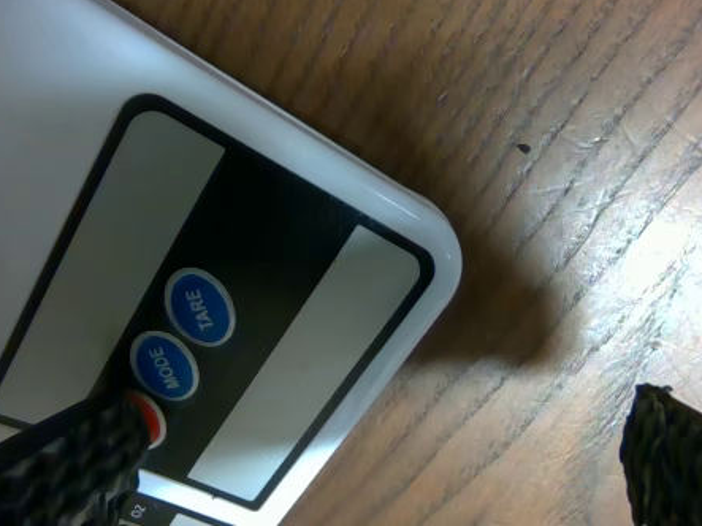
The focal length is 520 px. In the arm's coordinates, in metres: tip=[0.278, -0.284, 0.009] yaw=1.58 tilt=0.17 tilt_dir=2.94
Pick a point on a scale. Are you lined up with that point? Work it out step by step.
Scale: at (140, 238)
Where the gripper would land: (383, 406)
Gap right in the picture ~ -0.039 m
Gap up in the picture ~ 0.036 m
Picture right, in the arm's axes = (cos(yaw), sin(yaw)) = (cos(1.58), sin(1.58)) = (-0.009, 1.000)
Picture up, in the arm's axes = (-sin(yaw), cos(yaw)) = (-1.000, -0.009)
Move = gap right * picture right + gap up * picture up = -0.039 * (-0.009, 1.000) + 0.036 * (-1.000, -0.009) = (-0.036, -0.039) m
Target = tip + move = (0.278, -0.284) + (-0.036, -0.039) = (0.242, -0.323) m
Distance to move = sqrt((-0.036)**2 + (-0.039)**2) = 0.053 m
Lined up (within 0.02 m)? 0.053 >= 0.02, so no
